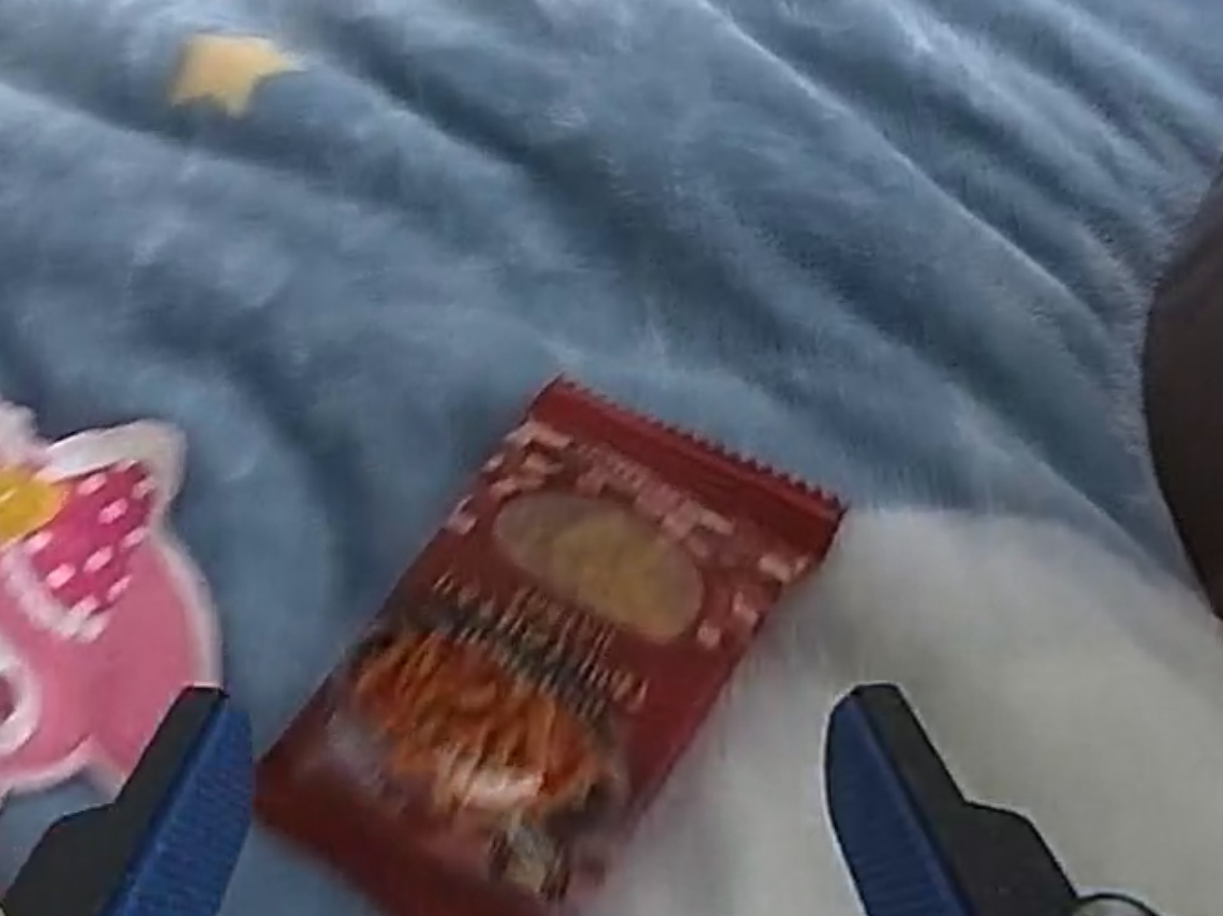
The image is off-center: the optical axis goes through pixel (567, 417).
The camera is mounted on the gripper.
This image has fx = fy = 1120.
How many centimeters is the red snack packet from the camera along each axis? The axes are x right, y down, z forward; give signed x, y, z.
(0.2, 3.9, 15.9)
